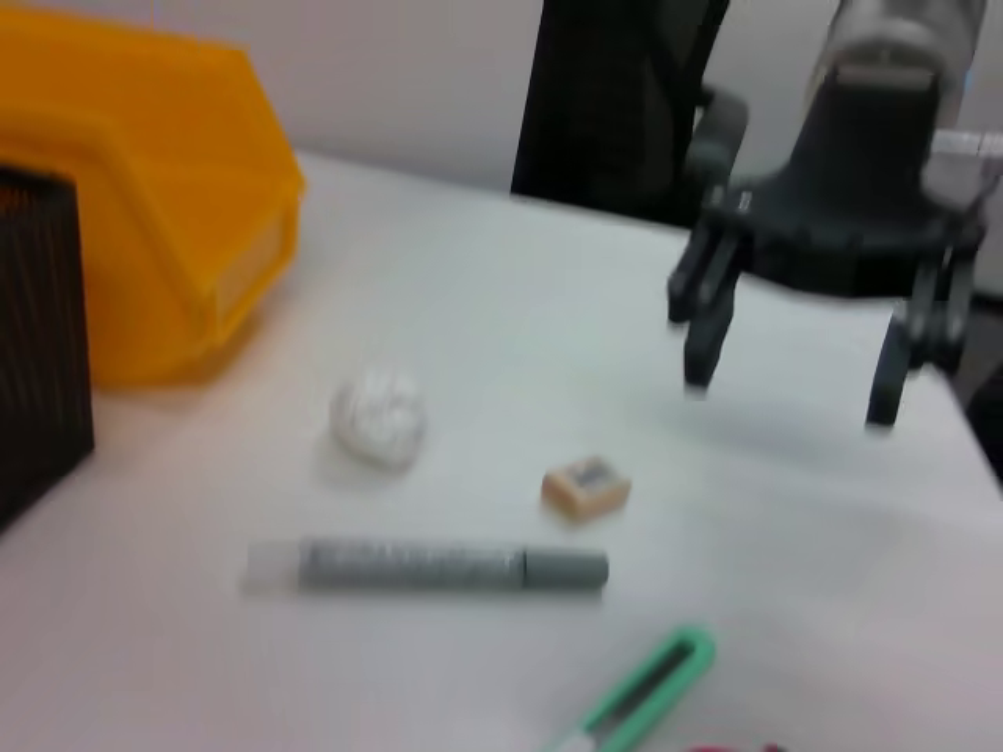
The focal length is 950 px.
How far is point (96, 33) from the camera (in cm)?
45.9
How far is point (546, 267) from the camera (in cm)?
60.6
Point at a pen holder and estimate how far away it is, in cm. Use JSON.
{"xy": [47, 426], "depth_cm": 34.0}
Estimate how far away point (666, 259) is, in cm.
65.1
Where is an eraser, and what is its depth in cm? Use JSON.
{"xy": [583, 489], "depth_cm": 38.6}
